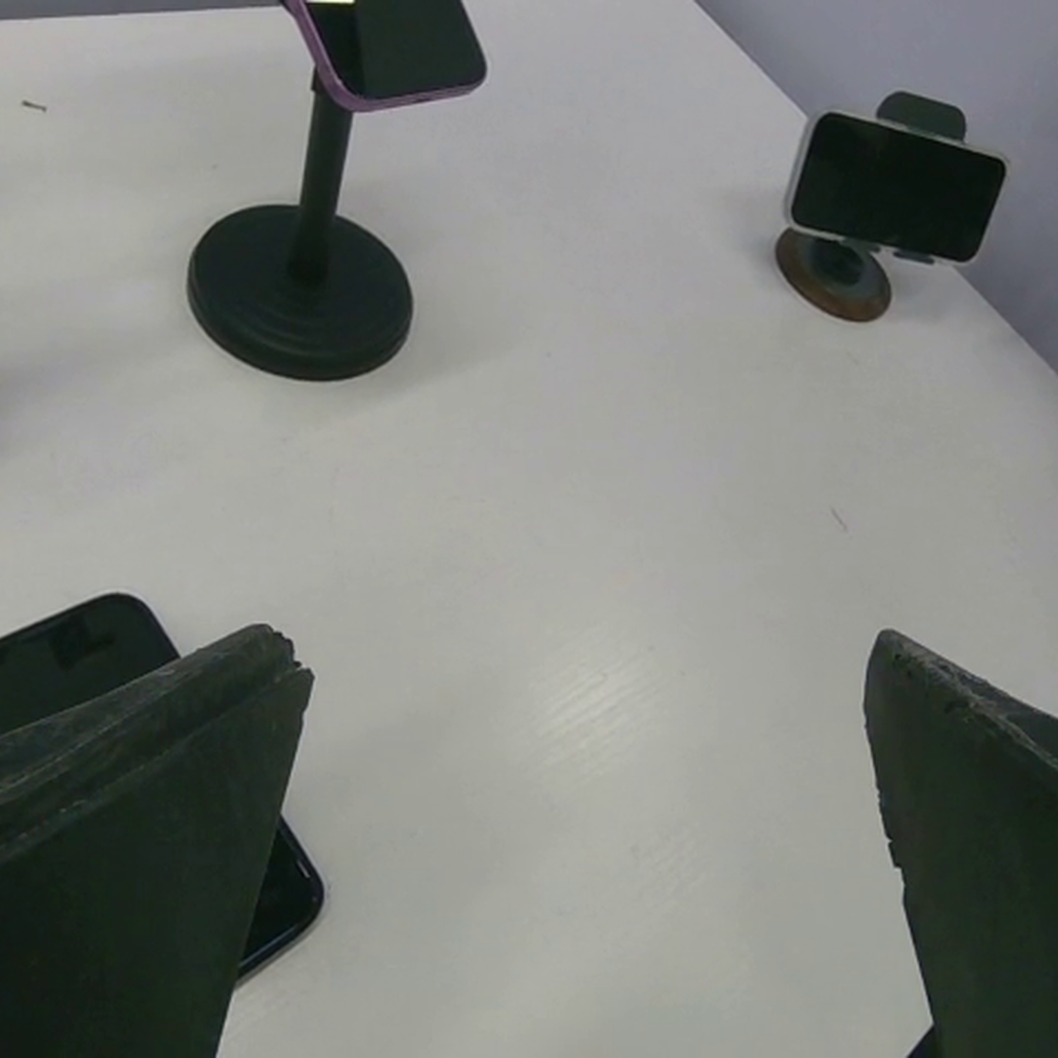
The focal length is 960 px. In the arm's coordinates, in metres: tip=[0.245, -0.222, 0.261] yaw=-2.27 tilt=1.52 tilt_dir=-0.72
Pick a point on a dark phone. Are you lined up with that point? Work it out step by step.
Dark phone: pixel (397, 49)
Going straight down, the gripper lands at: (349, 969)
Offset right in the image ≈ -0.053 m (measured in the arm's xy plane; from this camera angle, the point appears right of the landing spot)
Offset up in the image ≈ 0.261 m
Image right, in the arm's axes = (cos(yaw), sin(yaw)) = (cos(-2.27), sin(-2.27)) = (-0.644, -0.765)
Image up, in the arm's axes = (-sin(yaw), cos(yaw)) = (0.765, -0.644)
Move = offset right · image right + offset up · image up = -0.053 · (-0.644, -0.765) + 0.261 · (0.765, -0.644) = (0.234, -0.128) m
Target = tip + move = (0.245, -0.222) + (0.234, -0.128) = (0.479, -0.350) m
Length of the move = √(0.234² + (-0.128)²) = 0.267 m
Lined up (within 0.02 m)? 0.267 ≥ 0.02, so no
